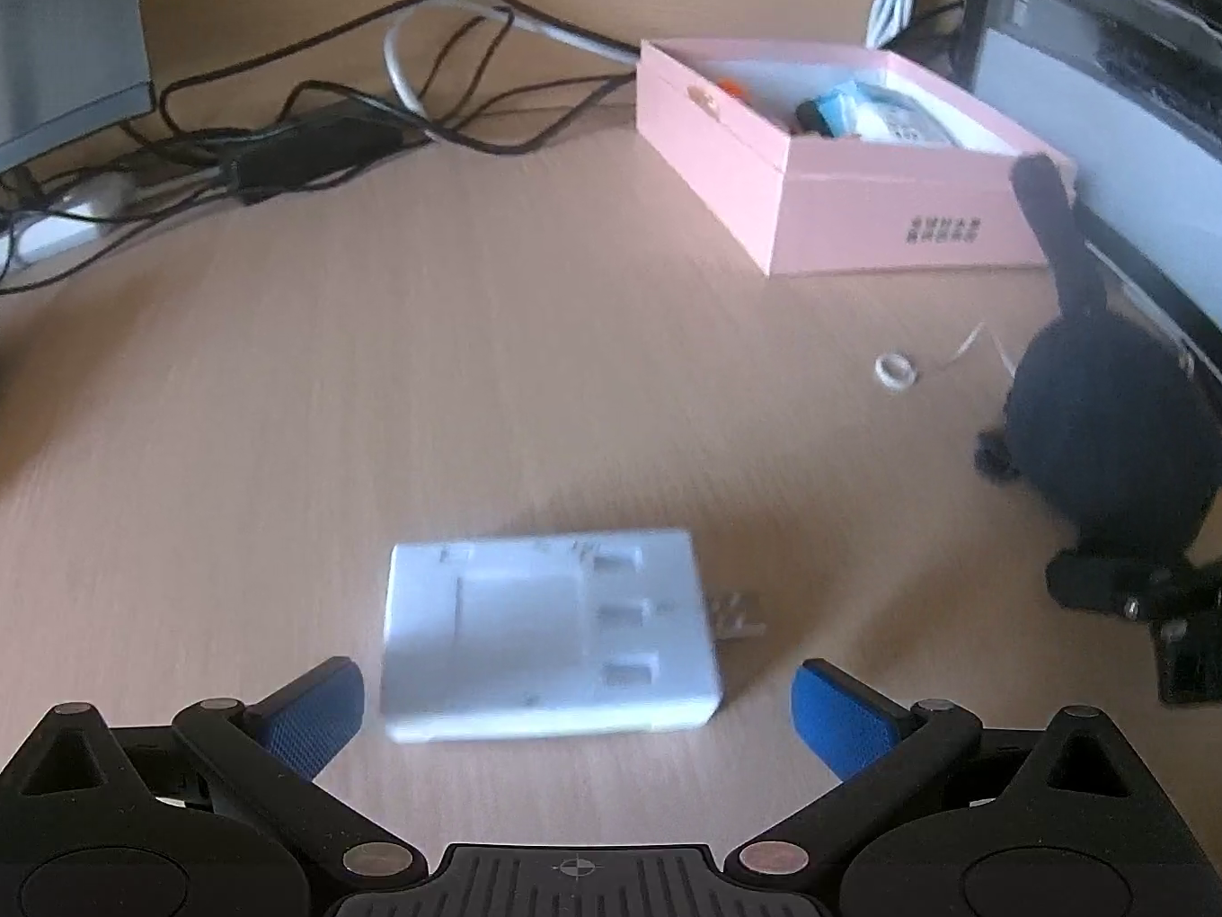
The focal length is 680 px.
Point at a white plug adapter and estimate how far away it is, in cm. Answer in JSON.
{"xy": [545, 634], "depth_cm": 15.6}
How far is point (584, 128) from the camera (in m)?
0.40
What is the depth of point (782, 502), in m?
0.20
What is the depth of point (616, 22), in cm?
38.6
